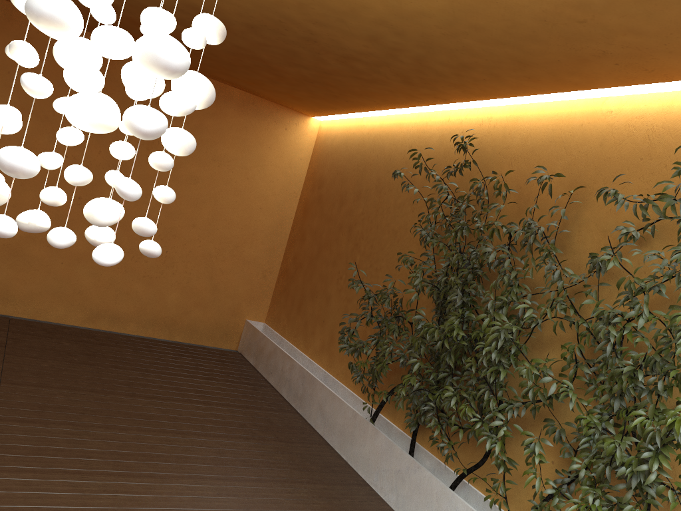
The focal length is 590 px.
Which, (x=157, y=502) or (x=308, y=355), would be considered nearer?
(x=157, y=502)

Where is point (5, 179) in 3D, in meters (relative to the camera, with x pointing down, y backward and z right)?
(-0.75, -5.84, -3.32)

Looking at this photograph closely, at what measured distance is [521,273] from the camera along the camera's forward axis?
3.55 metres

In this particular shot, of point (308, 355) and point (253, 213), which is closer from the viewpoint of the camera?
point (308, 355)

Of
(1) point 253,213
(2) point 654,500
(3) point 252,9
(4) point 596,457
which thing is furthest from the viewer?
(1) point 253,213

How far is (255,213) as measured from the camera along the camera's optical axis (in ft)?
23.2

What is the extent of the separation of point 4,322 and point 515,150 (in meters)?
4.99

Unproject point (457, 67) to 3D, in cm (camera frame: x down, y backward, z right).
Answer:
(-123, -386, 77)

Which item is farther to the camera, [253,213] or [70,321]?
[253,213]

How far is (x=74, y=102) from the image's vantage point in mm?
1650

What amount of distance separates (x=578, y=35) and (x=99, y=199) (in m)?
2.35

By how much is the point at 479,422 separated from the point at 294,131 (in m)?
4.66

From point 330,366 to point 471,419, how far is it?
2.17 meters

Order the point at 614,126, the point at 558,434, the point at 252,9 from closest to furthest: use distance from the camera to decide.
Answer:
the point at 558,434 → the point at 614,126 → the point at 252,9

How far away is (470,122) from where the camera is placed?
471cm

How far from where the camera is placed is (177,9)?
434 centimetres

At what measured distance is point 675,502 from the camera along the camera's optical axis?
2392 millimetres

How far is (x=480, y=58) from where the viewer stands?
3571 mm

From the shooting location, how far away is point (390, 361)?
403 cm

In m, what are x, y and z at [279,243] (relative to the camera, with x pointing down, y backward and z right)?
(-0.15, -7.28, -0.75)

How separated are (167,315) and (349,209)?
8.15 feet

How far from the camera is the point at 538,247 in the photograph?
347 cm

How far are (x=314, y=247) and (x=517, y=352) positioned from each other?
3480 mm
